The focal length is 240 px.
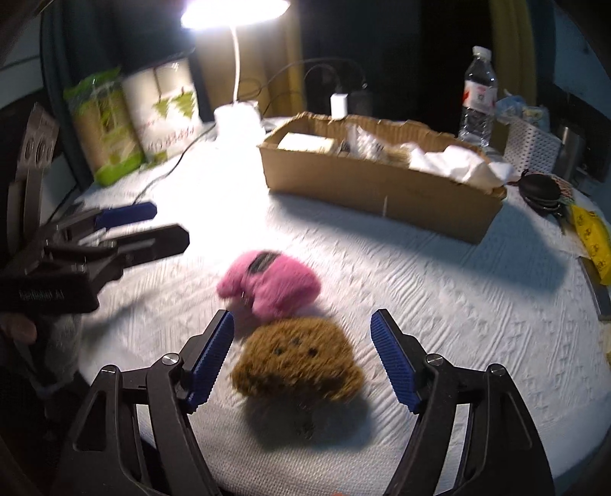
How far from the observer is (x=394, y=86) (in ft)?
2.071

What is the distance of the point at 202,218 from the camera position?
10.23 inches

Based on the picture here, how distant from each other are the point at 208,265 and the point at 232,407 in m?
0.131

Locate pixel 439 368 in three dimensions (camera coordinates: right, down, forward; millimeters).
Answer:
(49, 43, 66)

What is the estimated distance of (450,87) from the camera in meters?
0.555

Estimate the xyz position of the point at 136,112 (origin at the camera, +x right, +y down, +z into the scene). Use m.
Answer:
(-0.324, -0.266, 0.314)

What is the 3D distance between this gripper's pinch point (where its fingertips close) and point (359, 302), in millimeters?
60

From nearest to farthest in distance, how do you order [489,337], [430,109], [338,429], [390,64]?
[338,429]
[489,337]
[390,64]
[430,109]

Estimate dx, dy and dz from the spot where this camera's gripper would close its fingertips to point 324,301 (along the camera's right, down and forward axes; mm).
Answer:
(16, 3, 46)

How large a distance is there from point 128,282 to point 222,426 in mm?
175

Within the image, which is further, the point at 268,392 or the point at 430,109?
the point at 430,109

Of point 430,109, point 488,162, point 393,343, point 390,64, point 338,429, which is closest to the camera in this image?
point 393,343

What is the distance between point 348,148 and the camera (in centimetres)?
23.3

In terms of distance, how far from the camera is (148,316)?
0.170 m

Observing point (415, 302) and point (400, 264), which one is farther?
point (400, 264)

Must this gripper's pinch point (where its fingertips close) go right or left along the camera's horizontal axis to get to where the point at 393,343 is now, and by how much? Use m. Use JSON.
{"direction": "right", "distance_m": 0.036}

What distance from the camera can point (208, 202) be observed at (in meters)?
0.283

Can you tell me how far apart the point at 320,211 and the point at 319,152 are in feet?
0.219

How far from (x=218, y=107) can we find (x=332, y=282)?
2.001 feet

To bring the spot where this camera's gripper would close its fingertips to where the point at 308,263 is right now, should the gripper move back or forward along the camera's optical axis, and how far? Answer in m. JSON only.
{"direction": "forward", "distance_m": 0.074}

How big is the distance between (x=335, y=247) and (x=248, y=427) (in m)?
0.164

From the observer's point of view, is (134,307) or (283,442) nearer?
(283,442)

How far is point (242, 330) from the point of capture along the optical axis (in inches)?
6.40

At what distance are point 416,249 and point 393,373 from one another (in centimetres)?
14.9

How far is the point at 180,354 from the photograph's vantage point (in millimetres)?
76

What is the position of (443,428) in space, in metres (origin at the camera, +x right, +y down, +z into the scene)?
(0.038, 0.049, 0.041)

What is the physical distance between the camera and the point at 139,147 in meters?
0.383
